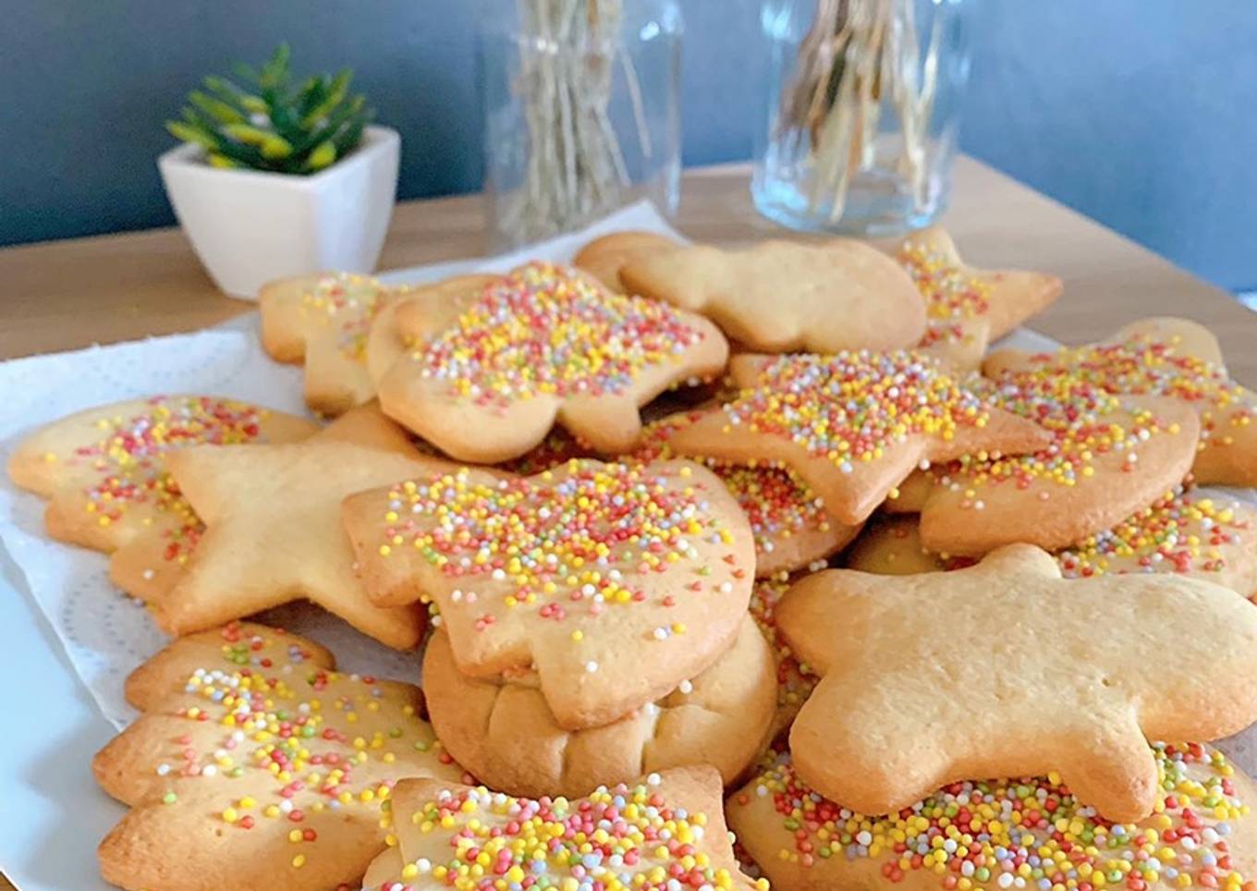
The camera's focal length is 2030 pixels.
longest dimension the green succulent plant at <274, 117> 2.5 in.
How long is the plain golden cookie at <612, 750> physically? 2.8 in.
Please identify which of the white ceramic planter and the plain golden cookie at <612, 750> is nearest the camera. The plain golden cookie.
